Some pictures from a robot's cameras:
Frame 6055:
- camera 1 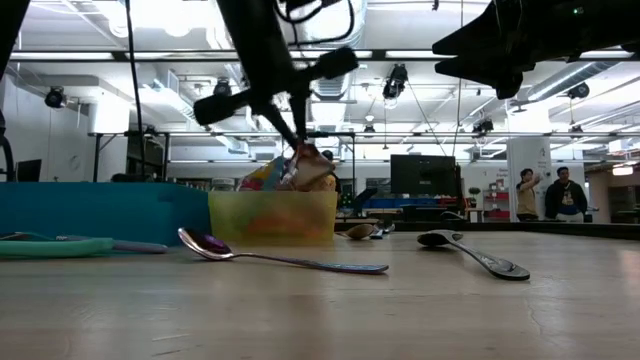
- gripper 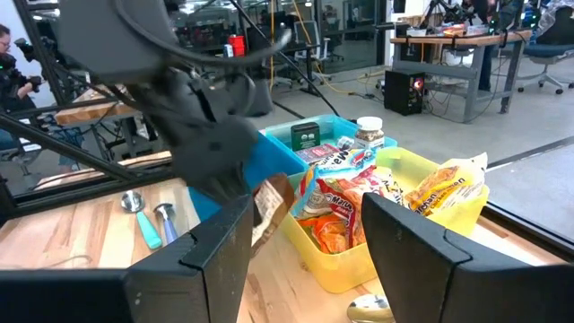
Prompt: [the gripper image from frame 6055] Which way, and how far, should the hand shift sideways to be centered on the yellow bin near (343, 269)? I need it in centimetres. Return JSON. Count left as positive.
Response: {"left_cm": -5.2}

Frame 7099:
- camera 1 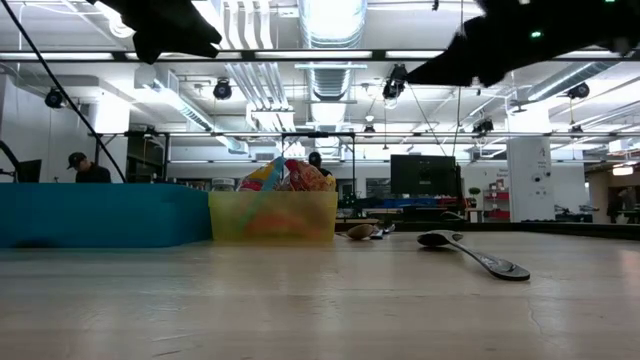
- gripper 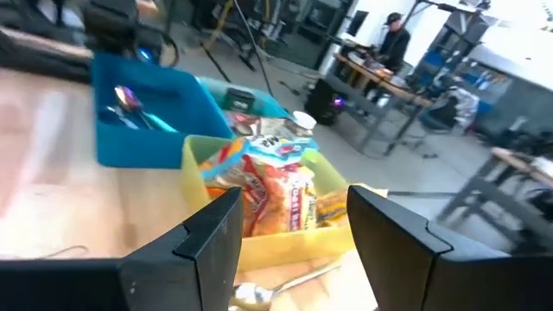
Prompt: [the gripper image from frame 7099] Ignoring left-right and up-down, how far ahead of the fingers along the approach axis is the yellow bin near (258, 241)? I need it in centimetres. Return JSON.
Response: {"result_cm": 14.2}

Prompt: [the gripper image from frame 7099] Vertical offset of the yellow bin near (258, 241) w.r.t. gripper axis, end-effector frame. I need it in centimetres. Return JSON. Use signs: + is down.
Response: {"down_cm": 12.9}

